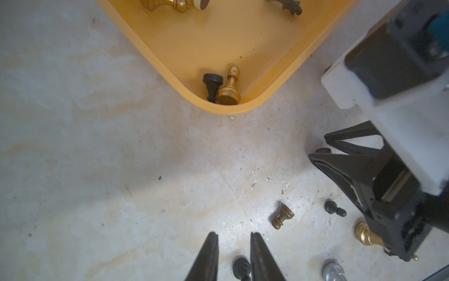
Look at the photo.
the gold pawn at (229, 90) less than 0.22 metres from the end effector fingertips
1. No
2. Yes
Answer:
2
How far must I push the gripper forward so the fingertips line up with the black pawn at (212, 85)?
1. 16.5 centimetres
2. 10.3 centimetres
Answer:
2
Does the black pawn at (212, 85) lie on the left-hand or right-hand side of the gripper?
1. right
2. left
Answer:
2
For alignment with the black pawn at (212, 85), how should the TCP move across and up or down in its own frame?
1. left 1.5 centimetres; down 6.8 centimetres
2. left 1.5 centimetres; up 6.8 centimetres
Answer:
2
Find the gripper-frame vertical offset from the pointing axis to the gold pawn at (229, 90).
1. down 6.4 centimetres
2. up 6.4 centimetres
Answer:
2
